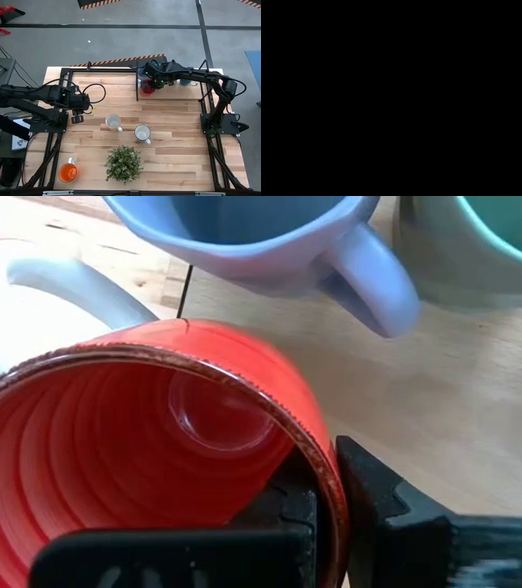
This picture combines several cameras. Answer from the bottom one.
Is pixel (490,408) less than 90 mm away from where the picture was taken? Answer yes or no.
No
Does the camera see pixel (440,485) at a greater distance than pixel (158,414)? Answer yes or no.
Yes
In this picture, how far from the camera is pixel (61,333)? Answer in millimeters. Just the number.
252
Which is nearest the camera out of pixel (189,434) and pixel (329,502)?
pixel (329,502)
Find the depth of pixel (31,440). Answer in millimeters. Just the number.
108
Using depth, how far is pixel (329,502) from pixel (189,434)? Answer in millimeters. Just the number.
82
